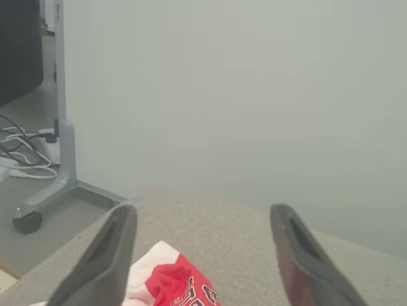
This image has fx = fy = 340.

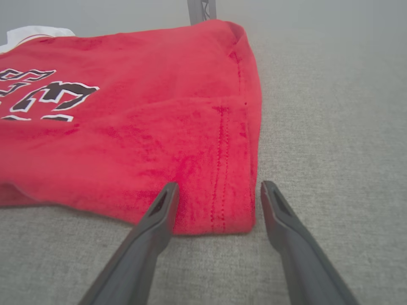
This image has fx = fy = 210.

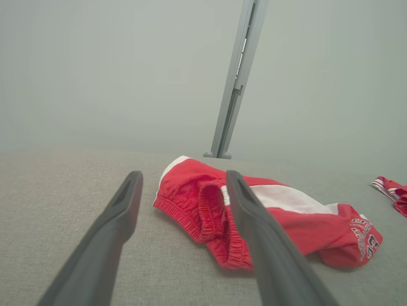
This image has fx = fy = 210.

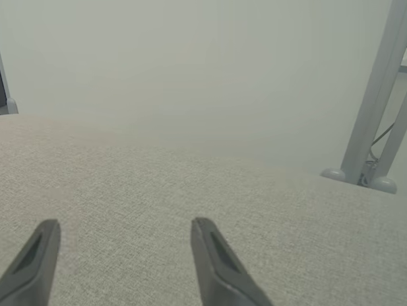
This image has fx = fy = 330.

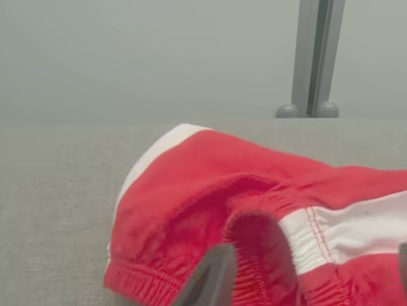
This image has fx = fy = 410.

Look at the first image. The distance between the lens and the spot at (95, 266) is 7.7 centimeters.
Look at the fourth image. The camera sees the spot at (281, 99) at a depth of 64.8 centimeters.
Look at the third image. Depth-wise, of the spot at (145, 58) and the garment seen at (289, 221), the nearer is the garment seen at (289, 221).
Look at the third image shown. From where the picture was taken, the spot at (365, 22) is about 69.3 centimeters away.
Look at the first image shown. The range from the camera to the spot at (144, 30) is 71.5 centimeters.
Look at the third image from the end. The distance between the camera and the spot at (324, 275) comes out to 24.5 centimeters.
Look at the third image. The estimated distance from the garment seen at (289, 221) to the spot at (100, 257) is 21.9 centimeters.
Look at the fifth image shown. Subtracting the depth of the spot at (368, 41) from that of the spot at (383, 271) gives -53.4 centimeters.
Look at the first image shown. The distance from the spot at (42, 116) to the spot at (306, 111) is 134.1 centimeters.
